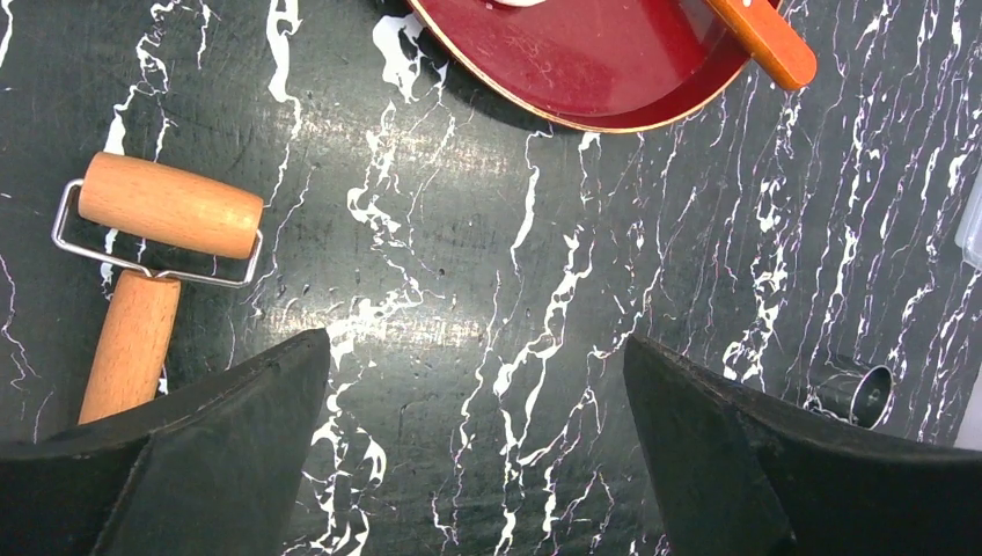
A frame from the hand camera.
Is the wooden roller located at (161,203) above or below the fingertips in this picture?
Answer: The wooden roller located at (161,203) appears above the fingertips in the picture.
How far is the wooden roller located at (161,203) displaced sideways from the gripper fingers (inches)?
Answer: Roughly 4.7 inches to the left.
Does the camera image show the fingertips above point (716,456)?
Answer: Yes.
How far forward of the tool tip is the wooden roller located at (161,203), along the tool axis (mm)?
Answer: Estimated 61 millimetres.
